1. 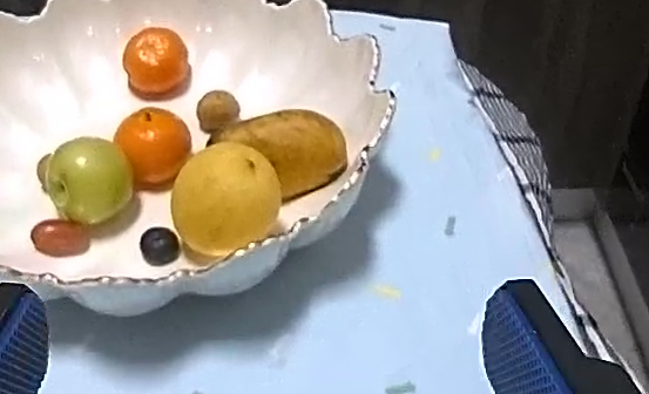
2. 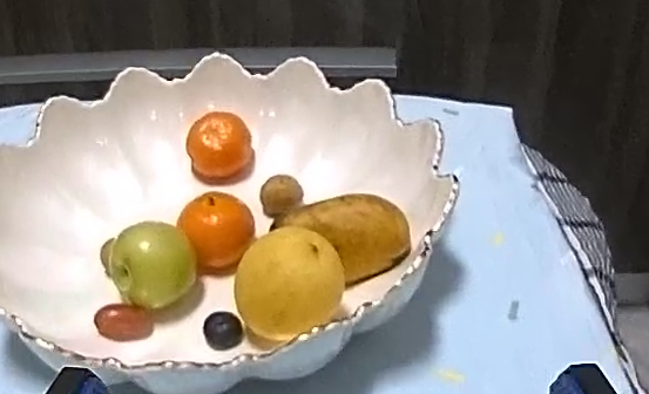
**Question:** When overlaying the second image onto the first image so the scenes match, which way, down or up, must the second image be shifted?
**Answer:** up

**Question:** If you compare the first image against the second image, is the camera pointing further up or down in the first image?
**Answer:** down

